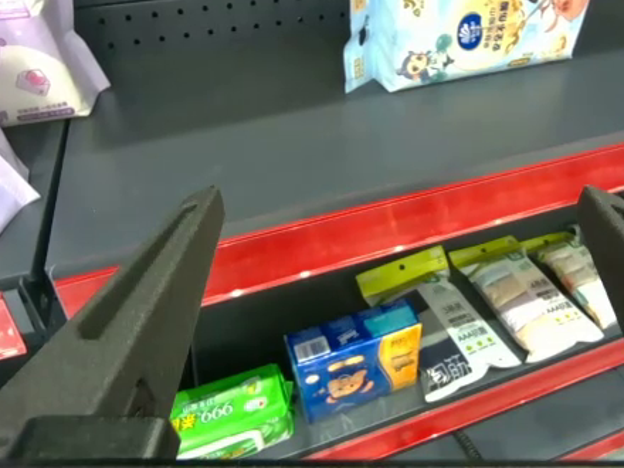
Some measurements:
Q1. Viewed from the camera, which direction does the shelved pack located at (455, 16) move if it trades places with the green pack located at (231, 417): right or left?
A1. left

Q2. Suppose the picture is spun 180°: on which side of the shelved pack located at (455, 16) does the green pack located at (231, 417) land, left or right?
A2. right

